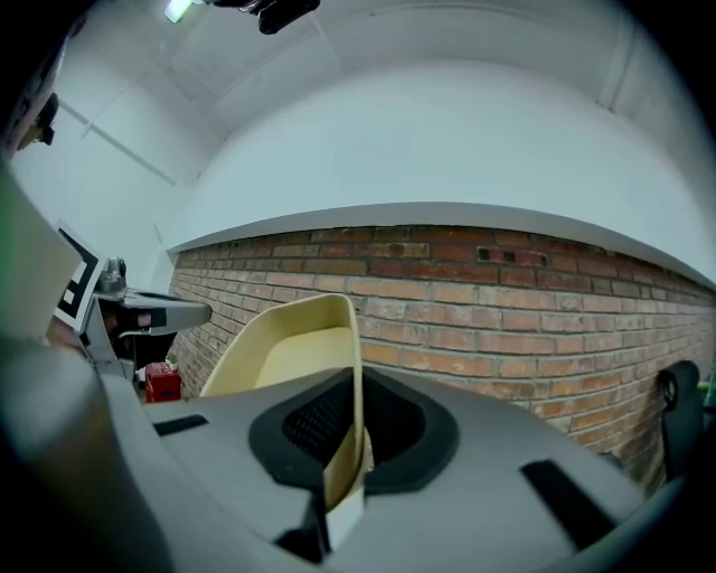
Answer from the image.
Of the spot at [500, 218] and the spot at [245, 166], the one with the larger depth is the spot at [245, 166].
Of the spot at [235, 370] and the spot at [217, 256], the camera is closer to the spot at [235, 370].
Measured point to point, the spot at [217, 256] and the spot at [500, 218] are 126.2 centimeters apart.
The distance from the camera to the spot at [448, 307] is 38.5 centimeters.
